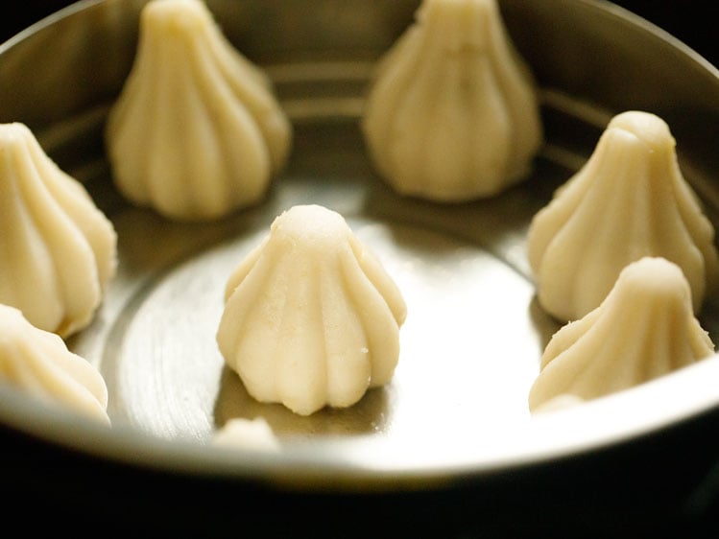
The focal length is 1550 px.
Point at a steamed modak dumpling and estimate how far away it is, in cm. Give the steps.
Location: (311, 315)
Edge pixels: (309, 205), (311, 412)
Size in the image = sqrt((311 - 309)^2 + (412 - 205)^2) = 207 px
Real size ≈ 4.6 cm
Depth = focal length * real size / size in the image = 1550 * 4.6 / 207 = 34.4 cm
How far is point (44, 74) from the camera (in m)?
0.400
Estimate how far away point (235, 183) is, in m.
0.408
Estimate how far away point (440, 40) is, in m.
0.400
